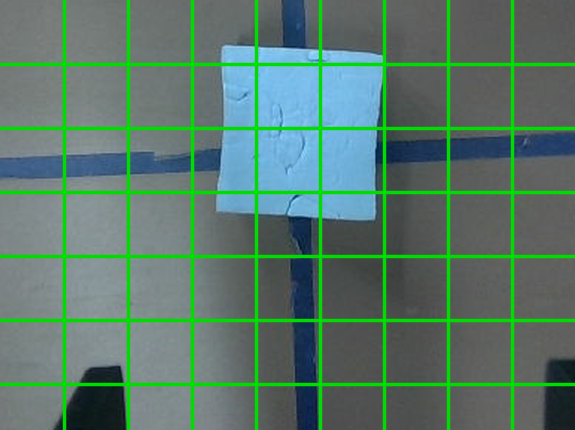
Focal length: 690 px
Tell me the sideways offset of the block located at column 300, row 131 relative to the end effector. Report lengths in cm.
Something like 0.5 cm to the left.
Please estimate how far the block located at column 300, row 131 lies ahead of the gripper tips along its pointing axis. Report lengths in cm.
9.1 cm in the pointing direction.
